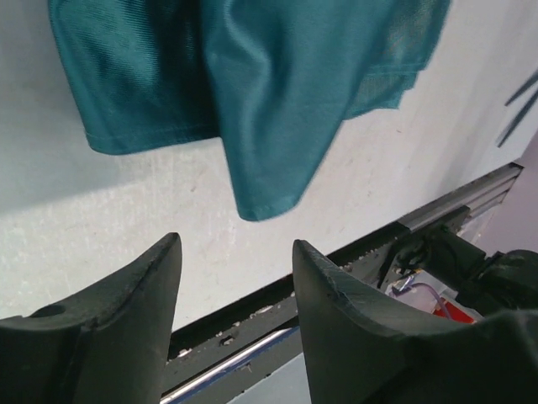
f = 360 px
Query: Estimate the straight-line distance from the gripper tips to the cloth at x=251, y=71. (in inches) Roughly is fine. Leave out the unit.
Result: 3
